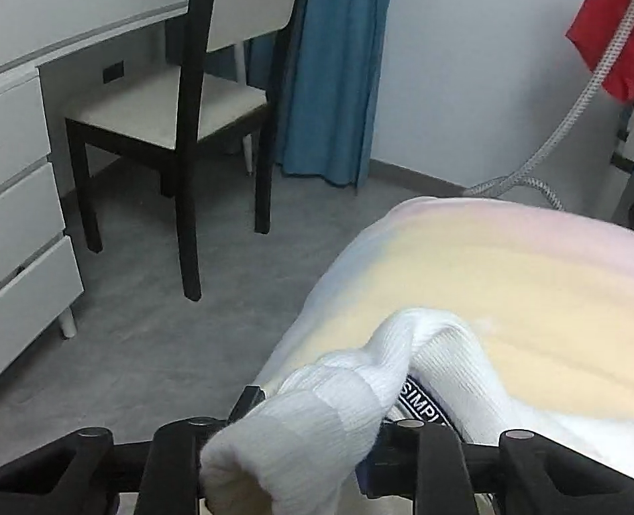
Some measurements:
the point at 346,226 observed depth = 1.52 m
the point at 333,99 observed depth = 1.58 m
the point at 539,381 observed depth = 0.27 m
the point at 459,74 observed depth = 1.46 m
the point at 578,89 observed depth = 1.29 m
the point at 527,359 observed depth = 0.28 m
